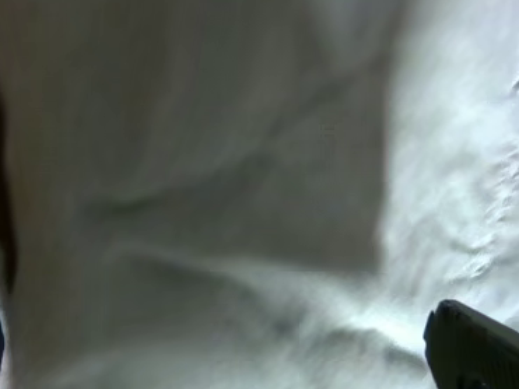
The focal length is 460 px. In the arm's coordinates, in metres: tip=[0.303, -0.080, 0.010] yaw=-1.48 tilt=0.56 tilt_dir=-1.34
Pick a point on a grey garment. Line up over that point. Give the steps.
Grey garment: at (326, 95)
Going straight down, the gripper lands at: (159, 270)
Error right in the picture ≈ 0.052 m
Error up in the picture ≈ 0.038 m
Picture right, in the arm's axes = (cos(yaw), sin(yaw)) = (cos(-1.48), sin(-1.48)) = (0.091, -0.996)
Picture up, in the arm's axes = (-sin(yaw), cos(yaw)) = (0.996, 0.091)
Move = error right × picture right + error up × picture up = 0.052 × (0.091, -0.996) + 0.038 × (0.996, 0.091) = (0.043, -0.048) m
New position = tip + move = (0.303, -0.080) + (0.043, -0.048) = (0.346, -0.128) m
Distance to move = √(0.043² + (-0.048)²) = 0.064 m
Lined up before the move (within 0.02 m)? 0.064 ≥ 0.02, so no
